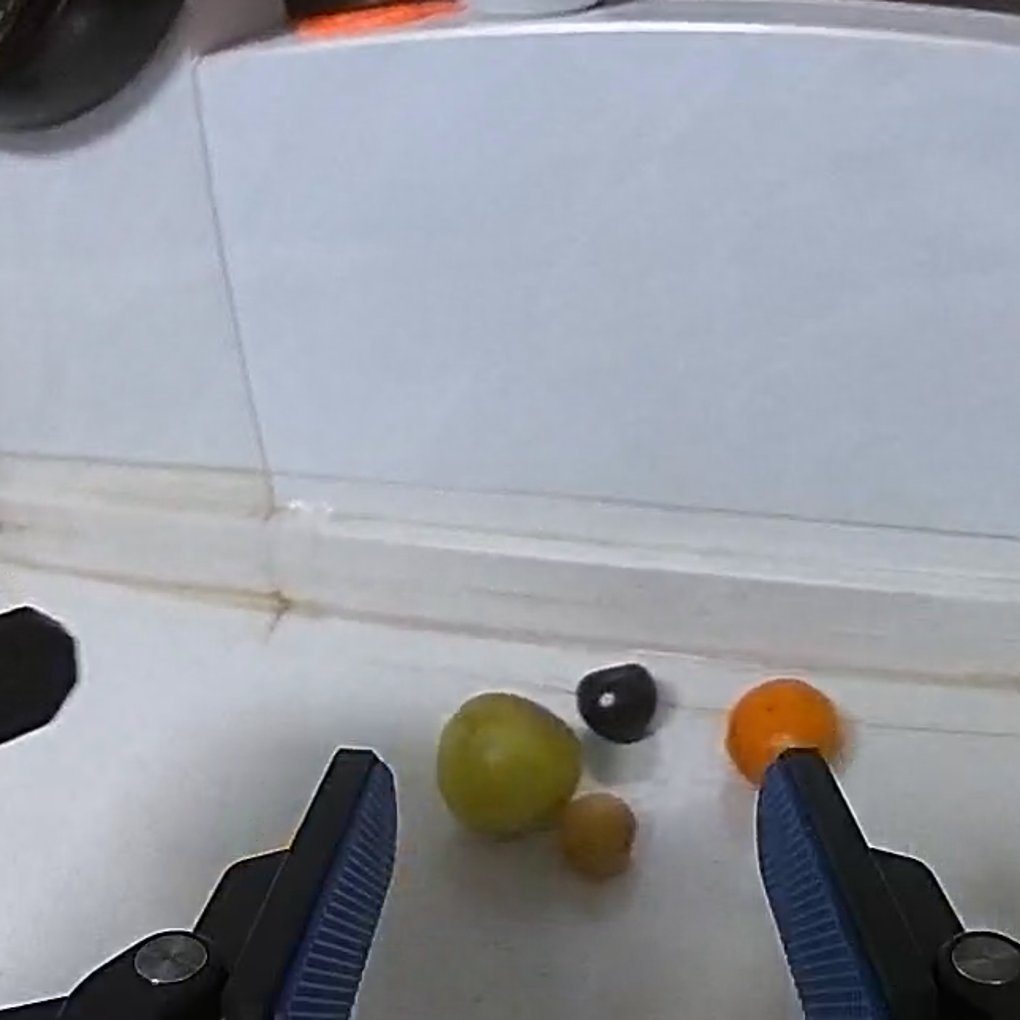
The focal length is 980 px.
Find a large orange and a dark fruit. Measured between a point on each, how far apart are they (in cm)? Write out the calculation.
Large orange: at (777, 718), depth ≈ 31.3 cm
Dark fruit: at (619, 704), depth ≈ 34.1 cm
Offset across the image ≈ 5.1 cm
Depth offset = 34.1 − 31.3 = 2.8 cm
Distance = √(offset across the image² + depth offset²) = √(5.1² + 2.8²) = 5.8 cm
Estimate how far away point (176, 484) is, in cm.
42.7
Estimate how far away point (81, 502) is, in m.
0.439
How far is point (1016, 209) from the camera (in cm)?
28.1
